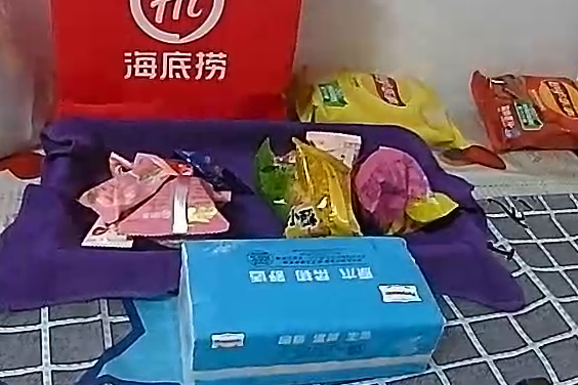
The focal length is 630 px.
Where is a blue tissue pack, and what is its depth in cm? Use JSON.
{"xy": [279, 312], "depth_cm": 36.2}
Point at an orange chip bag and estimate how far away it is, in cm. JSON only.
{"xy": [524, 110], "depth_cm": 71.0}
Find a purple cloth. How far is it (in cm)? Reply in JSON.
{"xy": [40, 266], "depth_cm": 41.0}
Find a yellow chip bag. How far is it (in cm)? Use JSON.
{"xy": [353, 95], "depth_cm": 66.1}
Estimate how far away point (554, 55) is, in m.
0.773
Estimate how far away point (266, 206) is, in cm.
54.1
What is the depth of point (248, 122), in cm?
60.6
